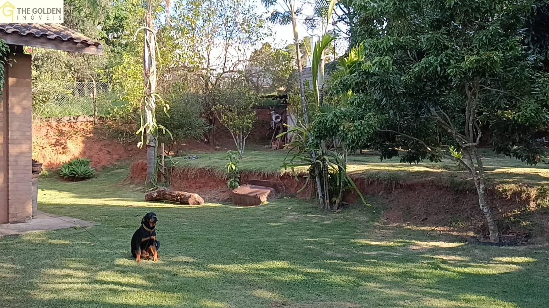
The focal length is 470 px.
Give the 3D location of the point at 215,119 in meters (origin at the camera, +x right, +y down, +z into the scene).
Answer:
(-2.77, -1.64, 21.88)

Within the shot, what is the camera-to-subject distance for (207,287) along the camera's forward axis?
4.64 metres

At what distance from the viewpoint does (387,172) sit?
962 centimetres

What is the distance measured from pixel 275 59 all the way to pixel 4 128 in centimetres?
1549

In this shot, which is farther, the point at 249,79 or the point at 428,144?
the point at 249,79

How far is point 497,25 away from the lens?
554 centimetres

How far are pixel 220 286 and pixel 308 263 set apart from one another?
1.37 m

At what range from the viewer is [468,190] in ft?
26.4

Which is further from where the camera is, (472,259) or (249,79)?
(249,79)

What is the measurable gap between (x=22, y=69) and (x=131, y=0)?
54.6ft

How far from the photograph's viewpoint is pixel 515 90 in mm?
5863

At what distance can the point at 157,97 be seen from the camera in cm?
1504

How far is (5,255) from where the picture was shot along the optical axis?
581 cm

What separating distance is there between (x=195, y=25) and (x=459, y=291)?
1834 centimetres

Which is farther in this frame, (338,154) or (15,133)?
(338,154)

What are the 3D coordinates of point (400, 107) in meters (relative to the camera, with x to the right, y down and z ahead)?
(1.75, -0.65, 6.54)

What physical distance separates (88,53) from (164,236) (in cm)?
331

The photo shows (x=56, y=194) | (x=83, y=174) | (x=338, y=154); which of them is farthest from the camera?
(x=83, y=174)

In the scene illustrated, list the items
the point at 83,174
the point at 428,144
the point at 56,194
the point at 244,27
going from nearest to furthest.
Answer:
the point at 428,144 < the point at 56,194 < the point at 83,174 < the point at 244,27

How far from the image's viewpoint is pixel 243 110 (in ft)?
58.4

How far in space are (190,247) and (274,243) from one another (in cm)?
119

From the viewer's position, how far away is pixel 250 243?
22.0 feet

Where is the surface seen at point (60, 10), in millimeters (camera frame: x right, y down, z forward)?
(-3265, -2187, 7141)
